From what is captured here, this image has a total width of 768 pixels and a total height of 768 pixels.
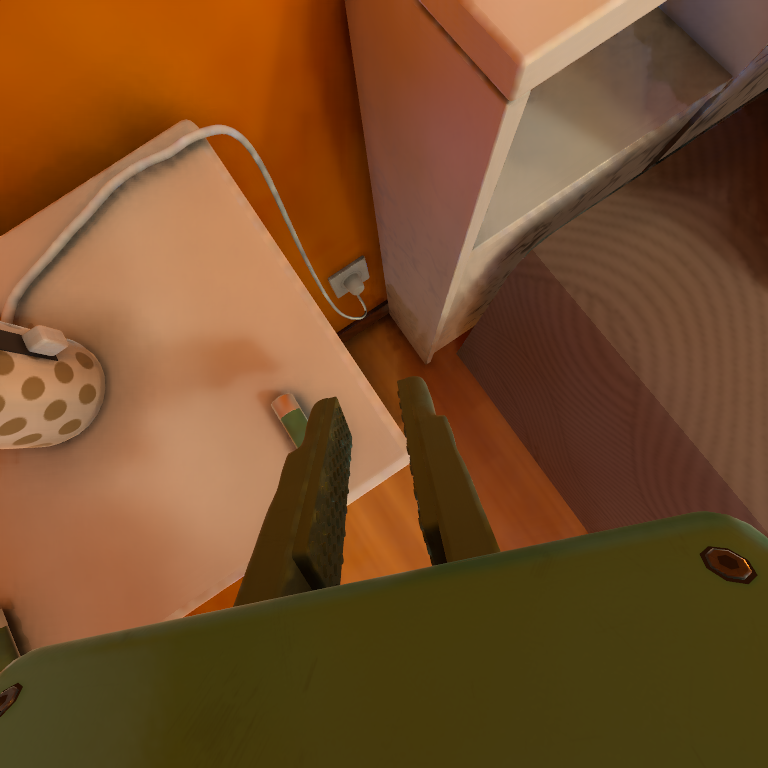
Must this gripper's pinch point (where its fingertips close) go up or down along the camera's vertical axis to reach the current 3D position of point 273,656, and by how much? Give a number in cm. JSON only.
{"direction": "down", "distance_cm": 2.9}

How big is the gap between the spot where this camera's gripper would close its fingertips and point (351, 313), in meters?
0.70

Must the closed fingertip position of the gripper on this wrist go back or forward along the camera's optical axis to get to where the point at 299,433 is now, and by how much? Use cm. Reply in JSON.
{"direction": "forward", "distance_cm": 3.9}

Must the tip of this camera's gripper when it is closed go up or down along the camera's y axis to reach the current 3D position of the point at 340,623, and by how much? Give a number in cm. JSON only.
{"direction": "down", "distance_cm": 2.6}

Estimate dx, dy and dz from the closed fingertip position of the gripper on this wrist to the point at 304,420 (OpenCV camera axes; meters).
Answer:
(-0.043, 0.017, 0.044)

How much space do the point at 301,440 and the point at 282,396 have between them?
1.14 inches

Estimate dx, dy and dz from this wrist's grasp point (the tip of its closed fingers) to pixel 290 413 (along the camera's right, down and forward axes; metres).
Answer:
(-0.051, 0.013, 0.042)

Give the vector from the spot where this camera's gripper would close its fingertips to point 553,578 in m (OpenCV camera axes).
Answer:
(0.026, 0.019, -0.107)

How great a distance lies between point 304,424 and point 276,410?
0.75 inches

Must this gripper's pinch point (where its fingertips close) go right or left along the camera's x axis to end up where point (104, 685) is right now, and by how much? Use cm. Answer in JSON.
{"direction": "left", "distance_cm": 3.2}

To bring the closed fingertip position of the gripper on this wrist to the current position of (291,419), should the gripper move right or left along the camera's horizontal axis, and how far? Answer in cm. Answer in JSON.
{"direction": "left", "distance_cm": 5.0}

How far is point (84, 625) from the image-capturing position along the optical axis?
7.57 inches

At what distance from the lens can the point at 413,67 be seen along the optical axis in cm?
22.8

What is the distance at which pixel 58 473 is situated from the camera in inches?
8.14

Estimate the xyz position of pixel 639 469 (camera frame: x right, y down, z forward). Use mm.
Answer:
(347, 116, 430)

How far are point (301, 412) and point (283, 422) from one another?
12 millimetres

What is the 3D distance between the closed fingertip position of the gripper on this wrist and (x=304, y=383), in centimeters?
7.4

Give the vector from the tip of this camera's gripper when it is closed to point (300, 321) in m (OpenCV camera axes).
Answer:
(-0.050, -0.046, 0.064)

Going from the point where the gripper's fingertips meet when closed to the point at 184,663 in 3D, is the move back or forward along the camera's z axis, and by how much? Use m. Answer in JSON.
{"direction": "back", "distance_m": 0.104}

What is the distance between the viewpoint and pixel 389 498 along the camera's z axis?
874mm
